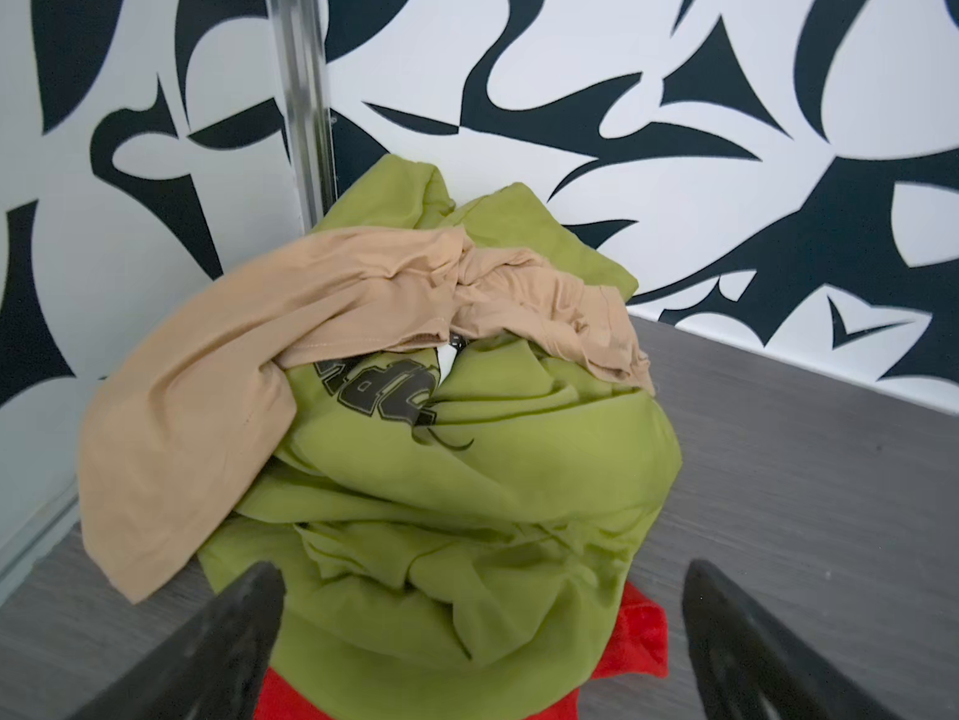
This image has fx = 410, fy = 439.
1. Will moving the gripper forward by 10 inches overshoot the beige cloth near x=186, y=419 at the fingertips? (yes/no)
Yes
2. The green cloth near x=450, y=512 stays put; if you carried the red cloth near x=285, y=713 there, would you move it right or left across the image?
Right
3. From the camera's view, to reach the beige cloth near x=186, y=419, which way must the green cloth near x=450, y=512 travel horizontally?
Left
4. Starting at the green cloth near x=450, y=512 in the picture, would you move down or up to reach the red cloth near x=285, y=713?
Down
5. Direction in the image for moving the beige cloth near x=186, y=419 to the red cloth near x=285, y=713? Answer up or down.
Down
